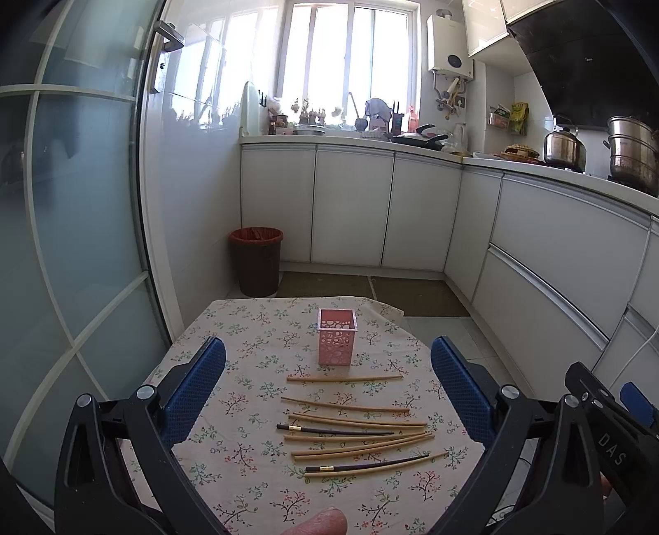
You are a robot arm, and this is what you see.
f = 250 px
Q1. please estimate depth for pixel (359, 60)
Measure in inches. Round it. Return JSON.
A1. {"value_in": 58}

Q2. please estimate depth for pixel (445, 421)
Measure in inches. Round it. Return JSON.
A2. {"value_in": 15}

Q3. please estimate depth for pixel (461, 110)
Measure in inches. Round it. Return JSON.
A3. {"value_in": 58}

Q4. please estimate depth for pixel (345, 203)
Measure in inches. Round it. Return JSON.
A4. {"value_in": 51}

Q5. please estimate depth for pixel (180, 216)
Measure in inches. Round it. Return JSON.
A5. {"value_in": 28}

